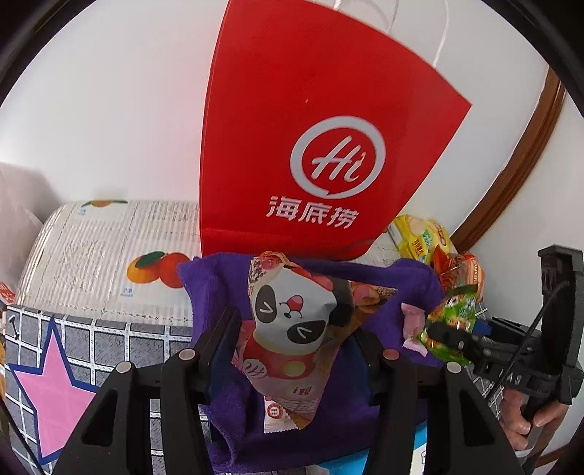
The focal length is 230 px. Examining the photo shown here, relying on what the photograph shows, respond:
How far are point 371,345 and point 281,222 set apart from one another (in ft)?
0.556

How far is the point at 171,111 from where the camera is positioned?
0.201 m

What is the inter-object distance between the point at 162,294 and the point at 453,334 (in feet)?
0.946

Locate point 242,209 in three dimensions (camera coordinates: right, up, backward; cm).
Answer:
(-4.4, 4.2, -21.0)

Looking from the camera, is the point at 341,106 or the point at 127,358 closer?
the point at 341,106

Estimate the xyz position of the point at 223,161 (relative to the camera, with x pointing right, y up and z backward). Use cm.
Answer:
(-5.2, 7.3, -16.2)

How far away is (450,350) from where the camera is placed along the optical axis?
0.471 feet

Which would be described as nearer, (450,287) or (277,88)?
(277,88)

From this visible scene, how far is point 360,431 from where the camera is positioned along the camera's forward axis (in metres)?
0.168

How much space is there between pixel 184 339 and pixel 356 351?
175mm

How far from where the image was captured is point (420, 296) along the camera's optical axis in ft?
0.961

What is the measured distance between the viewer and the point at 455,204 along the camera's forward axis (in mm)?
453

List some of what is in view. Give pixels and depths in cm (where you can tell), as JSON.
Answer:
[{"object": "purple cloth", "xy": [226, 292], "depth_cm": 21.2}, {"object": "pink star", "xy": [55, 383]}, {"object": "tall red paper bag", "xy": [321, 139], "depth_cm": 15.5}, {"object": "panda-print snack pack", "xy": [292, 322], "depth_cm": 8.3}]

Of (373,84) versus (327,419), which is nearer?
(373,84)

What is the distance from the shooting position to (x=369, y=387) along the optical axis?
0.208 ft

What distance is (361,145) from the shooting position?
0.162 meters

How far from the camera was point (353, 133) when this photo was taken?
6.01 inches

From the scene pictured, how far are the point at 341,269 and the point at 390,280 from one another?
85 mm
